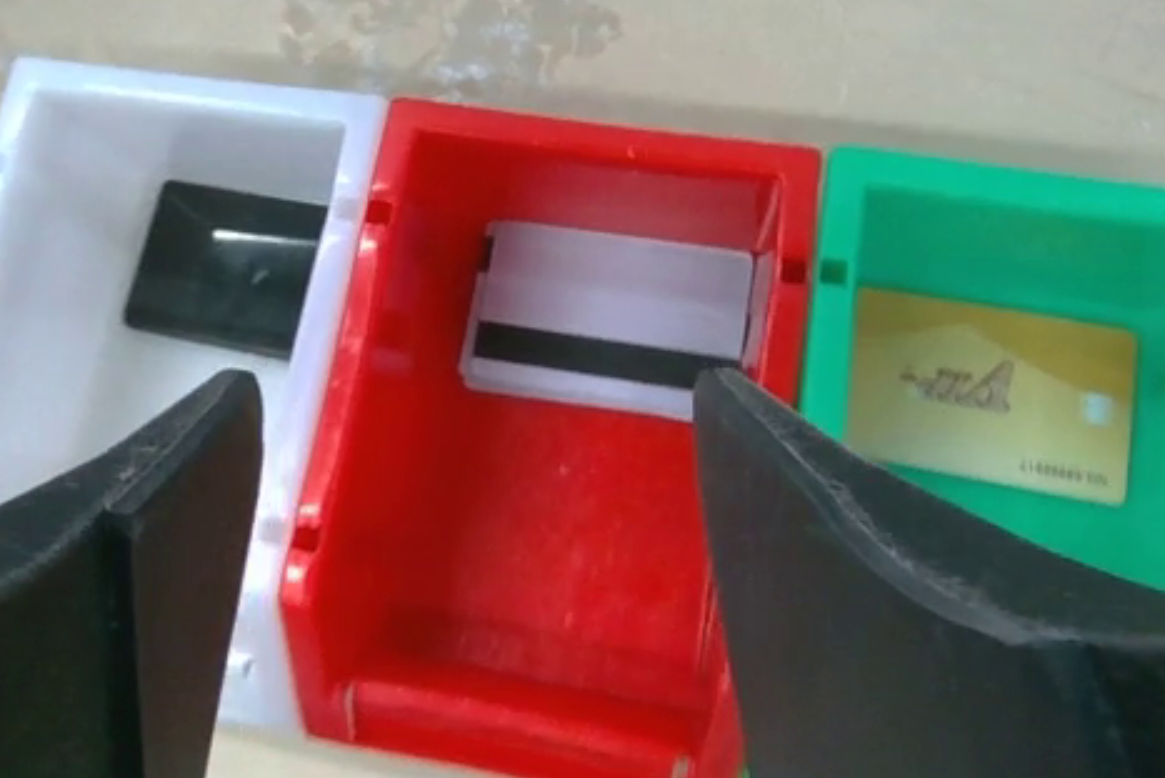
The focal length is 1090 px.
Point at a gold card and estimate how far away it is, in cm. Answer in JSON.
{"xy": [993, 389], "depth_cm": 33.5}
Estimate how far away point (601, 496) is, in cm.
34.5
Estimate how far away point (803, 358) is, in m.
0.27
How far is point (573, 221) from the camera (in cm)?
35.4
